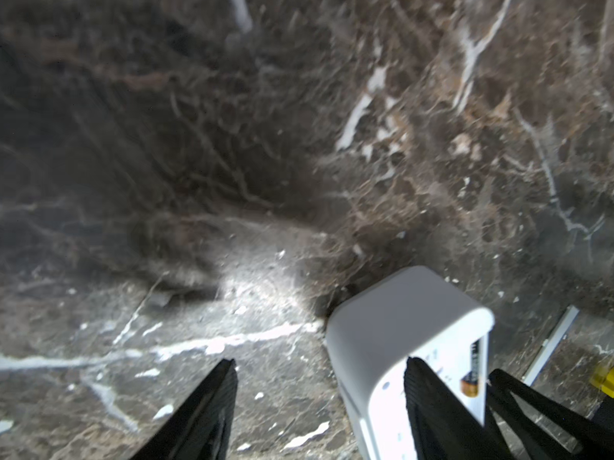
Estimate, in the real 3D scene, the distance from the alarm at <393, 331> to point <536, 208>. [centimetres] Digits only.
17

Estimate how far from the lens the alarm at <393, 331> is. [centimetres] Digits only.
12

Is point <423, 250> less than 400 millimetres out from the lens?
Yes

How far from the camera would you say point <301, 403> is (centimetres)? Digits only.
16

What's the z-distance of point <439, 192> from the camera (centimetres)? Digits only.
15

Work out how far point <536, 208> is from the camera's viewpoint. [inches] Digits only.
8

